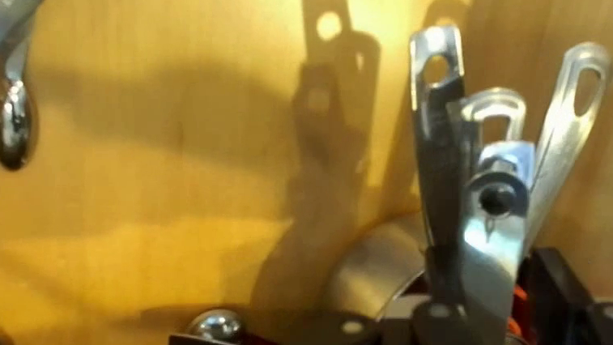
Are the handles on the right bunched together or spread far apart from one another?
Bunched together

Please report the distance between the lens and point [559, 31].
0.208 m.

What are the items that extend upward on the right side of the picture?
Metal handles with holes

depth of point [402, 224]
0.217 m.

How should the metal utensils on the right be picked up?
Grip one flat handle firmly and lift slowly, so that the neighbouring pieces are not disturbed.

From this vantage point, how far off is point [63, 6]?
0.166 m.

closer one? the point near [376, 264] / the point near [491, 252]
The point near [491, 252].

